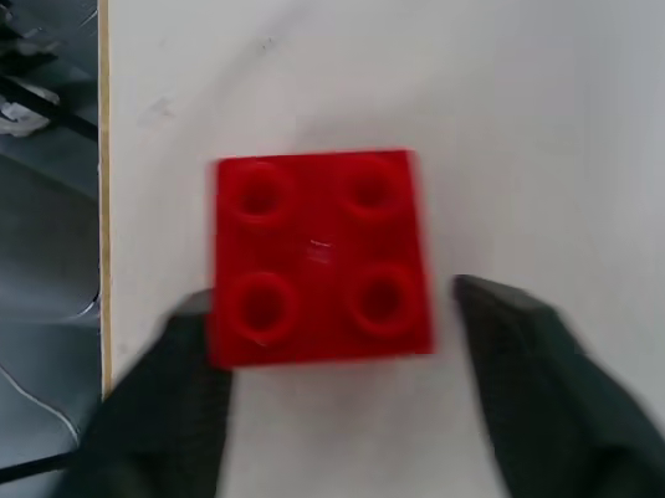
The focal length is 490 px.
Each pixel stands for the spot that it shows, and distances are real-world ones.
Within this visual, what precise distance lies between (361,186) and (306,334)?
0.03 m

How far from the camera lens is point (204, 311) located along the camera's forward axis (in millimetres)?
85

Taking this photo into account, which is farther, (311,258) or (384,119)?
(384,119)

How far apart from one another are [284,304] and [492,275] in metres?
0.05

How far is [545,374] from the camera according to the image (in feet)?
0.23

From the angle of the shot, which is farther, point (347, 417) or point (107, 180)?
point (107, 180)

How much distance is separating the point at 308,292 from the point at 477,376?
1.39 inches

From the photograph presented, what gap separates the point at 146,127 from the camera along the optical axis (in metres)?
0.12

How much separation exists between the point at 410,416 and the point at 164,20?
116 millimetres

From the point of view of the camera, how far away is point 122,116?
0.406ft

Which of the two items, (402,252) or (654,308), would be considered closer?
(402,252)

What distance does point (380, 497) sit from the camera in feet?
0.27

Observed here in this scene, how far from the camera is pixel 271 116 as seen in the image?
12.2 centimetres

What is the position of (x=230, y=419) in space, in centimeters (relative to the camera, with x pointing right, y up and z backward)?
(-1.8, -3.0, -8.7)

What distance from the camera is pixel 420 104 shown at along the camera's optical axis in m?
0.12

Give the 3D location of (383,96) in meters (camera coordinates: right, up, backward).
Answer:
(0.012, 0.038, -0.122)

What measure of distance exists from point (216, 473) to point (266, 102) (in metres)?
0.09

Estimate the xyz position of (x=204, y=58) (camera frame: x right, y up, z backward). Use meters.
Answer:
(-0.033, 0.049, -0.127)

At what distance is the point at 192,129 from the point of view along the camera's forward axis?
122 mm

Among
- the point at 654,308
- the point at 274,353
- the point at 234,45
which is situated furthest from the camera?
the point at 234,45

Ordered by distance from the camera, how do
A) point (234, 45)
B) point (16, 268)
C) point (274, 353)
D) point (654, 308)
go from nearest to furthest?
point (274, 353) < point (654, 308) < point (234, 45) < point (16, 268)

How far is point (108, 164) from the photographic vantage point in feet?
0.40
